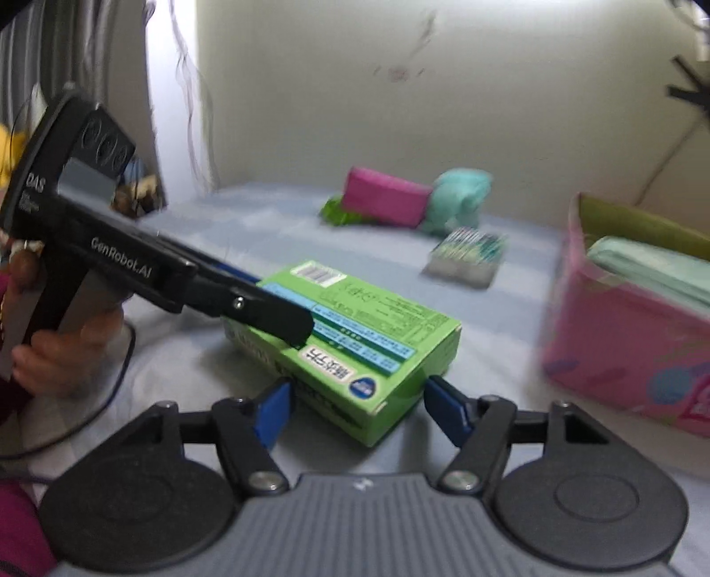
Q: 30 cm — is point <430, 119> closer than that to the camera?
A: Nope.
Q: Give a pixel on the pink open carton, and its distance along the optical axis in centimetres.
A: <629, 337>, 12 cm
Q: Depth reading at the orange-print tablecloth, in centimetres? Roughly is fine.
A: I don't see an orange-print tablecloth.
